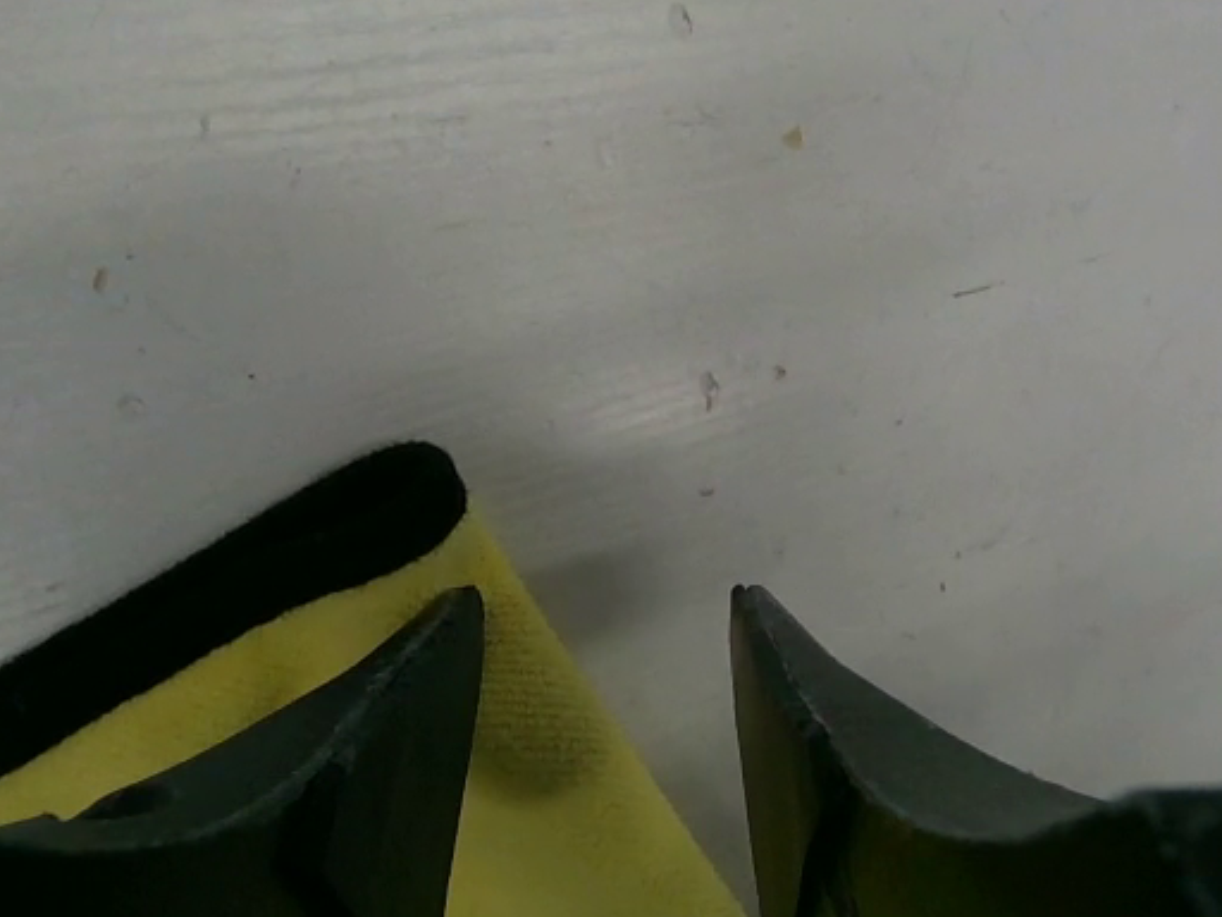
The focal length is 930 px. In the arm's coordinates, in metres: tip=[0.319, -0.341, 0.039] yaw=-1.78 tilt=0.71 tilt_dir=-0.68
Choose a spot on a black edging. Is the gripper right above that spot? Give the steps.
Black edging: at (354, 526)
Spot straight below the gripper: (561, 546)
Gap right in the picture ≈ -0.037 m
Gap up in the picture ≈ 0.009 m
Picture right, in the arm's axes = (cos(yaw), sin(yaw)) = (cos(-1.78), sin(-1.78)) = (-0.208, -0.978)
Picture up, in the arm's axes = (-sin(yaw), cos(yaw)) = (0.978, -0.208)
Move = gap right * picture right + gap up * picture up = -0.037 * (-0.208, -0.978) + 0.009 * (0.978, -0.208) = (0.016, 0.034) m
New position = tip + move = (0.319, -0.341) + (0.016, 0.034) = (0.335, -0.307) m
Distance to move = sqrt(0.016^2 + 0.034^2) = 0.038 m
Lined up (within 0.02 m)? 0.038 >= 0.02, so no
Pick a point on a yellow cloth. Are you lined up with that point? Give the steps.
Yellow cloth: at (588, 903)
Spot straight below the gripper: (561, 546)
Gap right in the picture ≈ 0.000 m
Gap up in the picture ≈ -0.067 m
Picture right, in the arm's axes = (cos(yaw), sin(yaw)) = (cos(-1.78), sin(-1.78)) = (-0.208, -0.978)
Picture up, in the arm's axes = (-sin(yaw), cos(yaw)) = (0.978, -0.208)
Move = gap right * picture right + gap up * picture up = 0.000 * (-0.208, -0.978) + (-0.067) * (0.978, -0.208) = (-0.066, 0.014) m
New position = tip + move = (0.319, -0.341) + (-0.066, 0.014) = (0.253, -0.327) m
Distance to move = sqrt((-0.066)^2 + 0.014^2) = 0.067 m
Lined up (within 0.02 m)? 0.067 >= 0.02, so no
